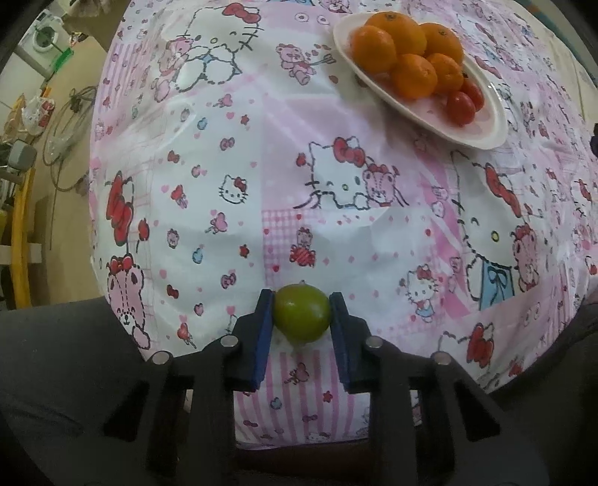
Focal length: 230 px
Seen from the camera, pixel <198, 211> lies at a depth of 12.2 cm.
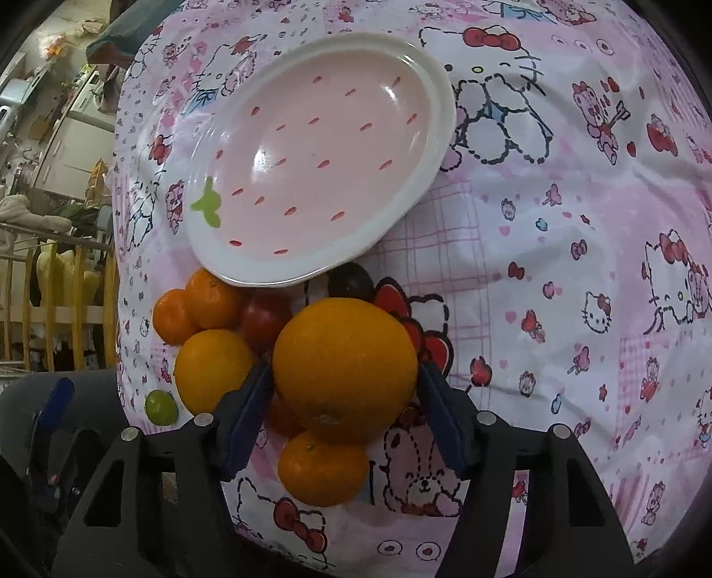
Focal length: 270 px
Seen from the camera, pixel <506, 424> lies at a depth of 6.9 cm.
